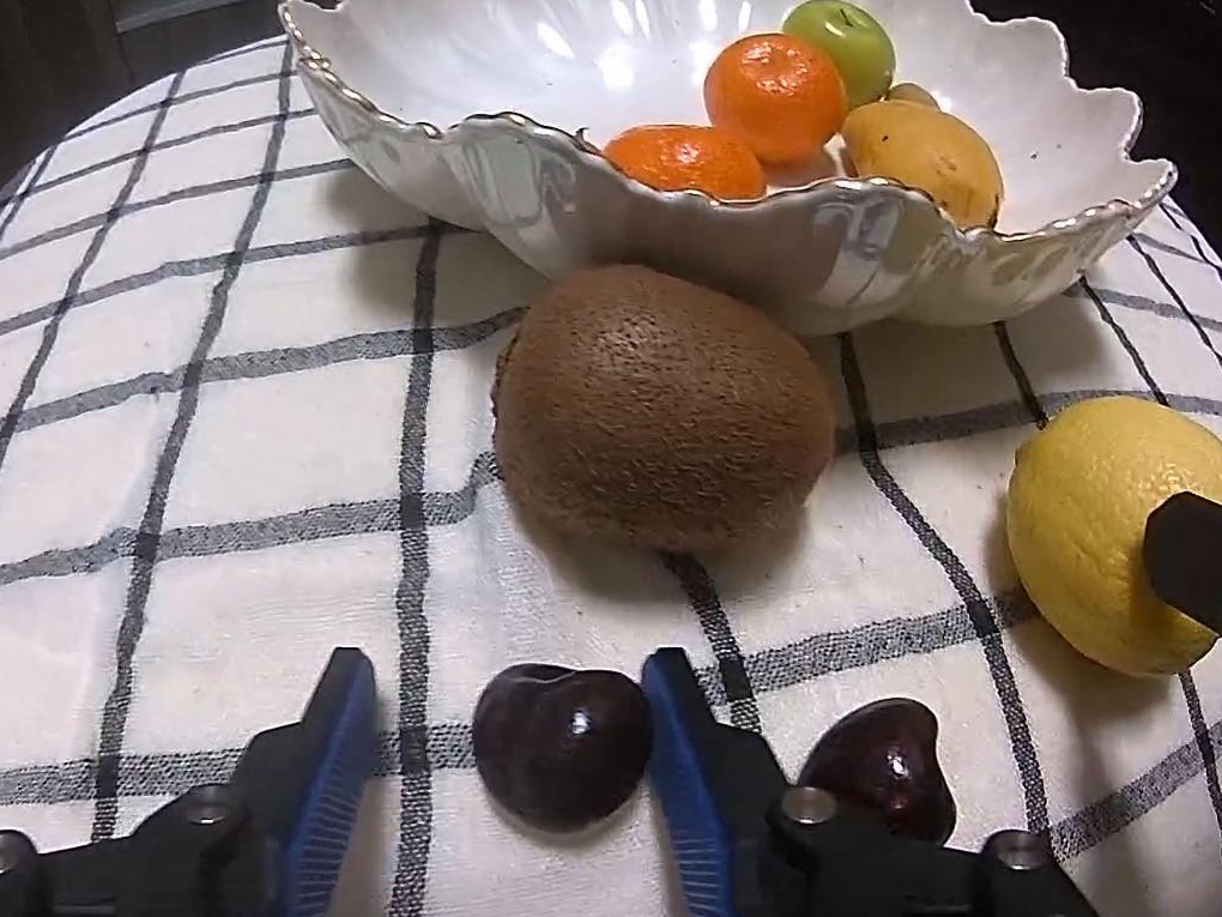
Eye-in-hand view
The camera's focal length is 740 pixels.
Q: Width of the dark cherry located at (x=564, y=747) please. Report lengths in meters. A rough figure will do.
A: 0.03
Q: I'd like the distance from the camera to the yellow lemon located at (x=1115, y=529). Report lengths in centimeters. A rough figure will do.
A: 10
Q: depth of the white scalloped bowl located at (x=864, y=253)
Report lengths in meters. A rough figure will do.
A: 0.12
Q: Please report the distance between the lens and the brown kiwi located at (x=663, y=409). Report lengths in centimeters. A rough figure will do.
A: 11
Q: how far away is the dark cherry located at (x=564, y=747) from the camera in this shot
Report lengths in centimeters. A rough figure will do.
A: 10
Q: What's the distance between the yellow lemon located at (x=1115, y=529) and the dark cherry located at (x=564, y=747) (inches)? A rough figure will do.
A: 4
